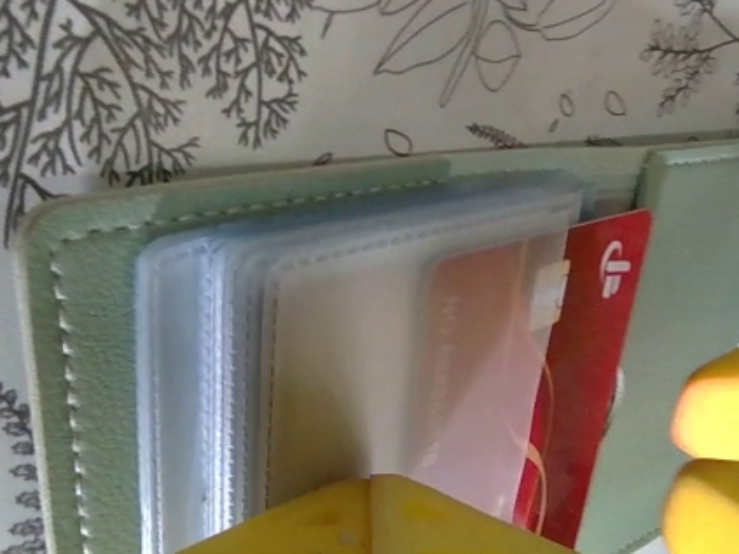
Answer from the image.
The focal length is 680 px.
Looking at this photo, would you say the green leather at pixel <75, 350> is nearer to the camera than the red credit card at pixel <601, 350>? Yes
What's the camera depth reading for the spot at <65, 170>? 70mm
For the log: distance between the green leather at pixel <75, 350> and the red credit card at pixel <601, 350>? 88mm
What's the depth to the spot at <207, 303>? 77mm
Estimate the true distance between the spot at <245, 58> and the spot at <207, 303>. 28mm
